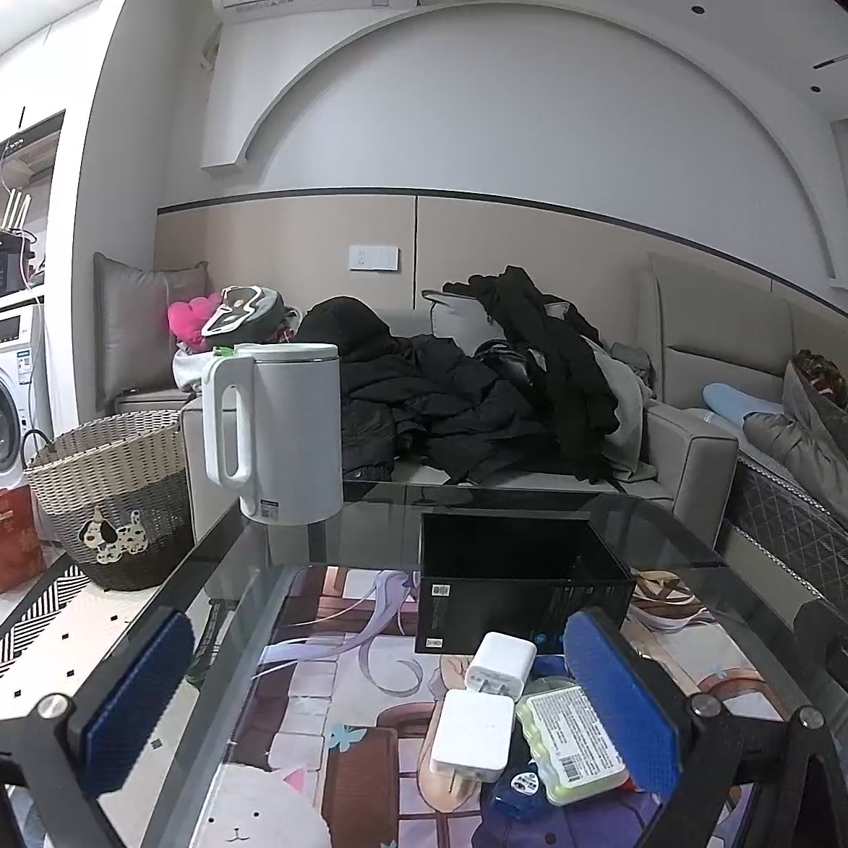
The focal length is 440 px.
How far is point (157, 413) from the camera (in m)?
1.20
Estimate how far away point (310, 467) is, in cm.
54.5
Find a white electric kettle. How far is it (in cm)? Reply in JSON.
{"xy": [288, 474], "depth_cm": 53.3}
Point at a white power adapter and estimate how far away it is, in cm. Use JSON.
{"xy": [500, 667], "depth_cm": 26.9}
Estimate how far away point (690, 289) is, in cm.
126.2
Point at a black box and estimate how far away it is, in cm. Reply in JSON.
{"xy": [473, 592], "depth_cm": 30.6}
